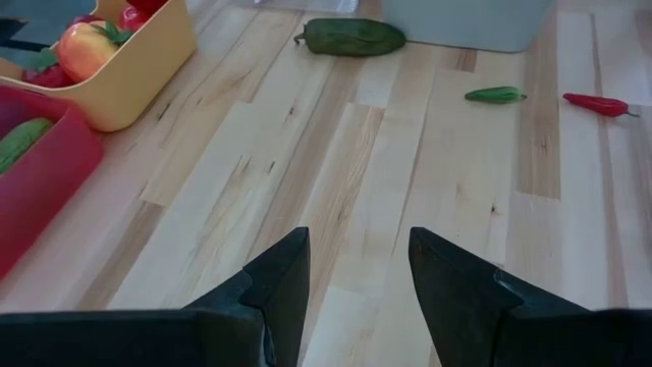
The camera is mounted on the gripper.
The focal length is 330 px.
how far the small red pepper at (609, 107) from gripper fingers 362 mm
